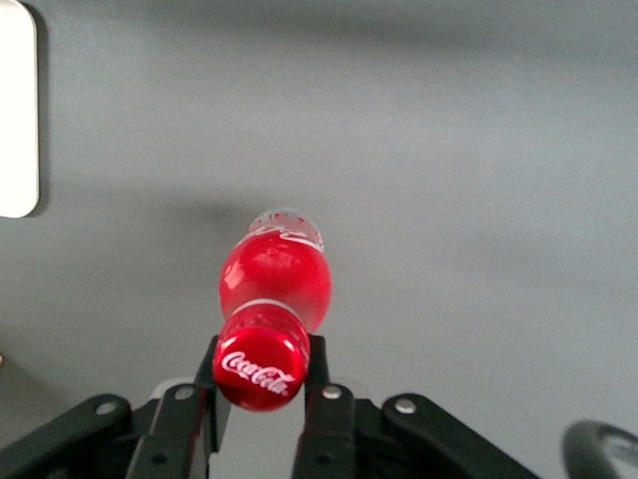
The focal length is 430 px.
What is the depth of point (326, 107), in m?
0.50
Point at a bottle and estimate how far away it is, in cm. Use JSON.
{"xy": [275, 277], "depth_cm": 17.0}
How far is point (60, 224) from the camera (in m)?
0.55
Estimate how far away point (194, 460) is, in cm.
10.1
